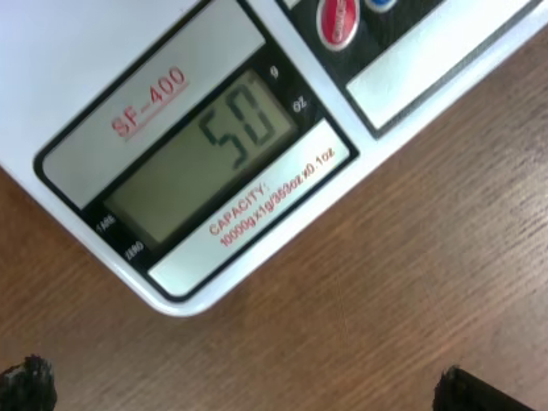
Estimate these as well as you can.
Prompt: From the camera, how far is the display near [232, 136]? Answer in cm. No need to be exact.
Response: 11

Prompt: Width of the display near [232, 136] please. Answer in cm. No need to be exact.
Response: 2

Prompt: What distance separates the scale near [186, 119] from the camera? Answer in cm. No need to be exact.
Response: 11

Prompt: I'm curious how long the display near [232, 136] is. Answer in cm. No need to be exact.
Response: 5

